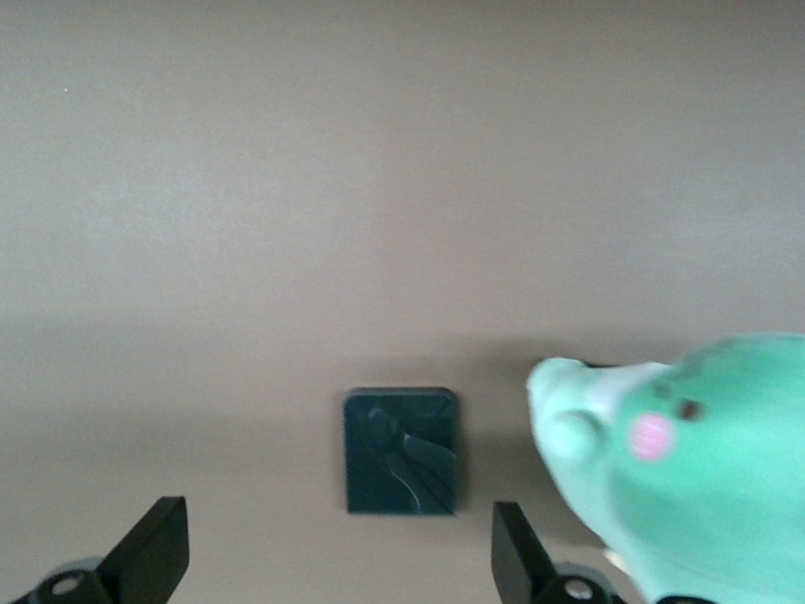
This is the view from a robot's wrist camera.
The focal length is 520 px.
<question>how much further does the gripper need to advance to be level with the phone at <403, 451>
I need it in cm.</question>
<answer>17.5 cm</answer>
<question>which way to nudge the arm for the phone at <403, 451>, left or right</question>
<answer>right</answer>
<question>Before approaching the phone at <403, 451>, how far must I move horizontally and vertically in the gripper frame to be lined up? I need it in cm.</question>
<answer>right: 2.8 cm; down: 4.5 cm</answer>
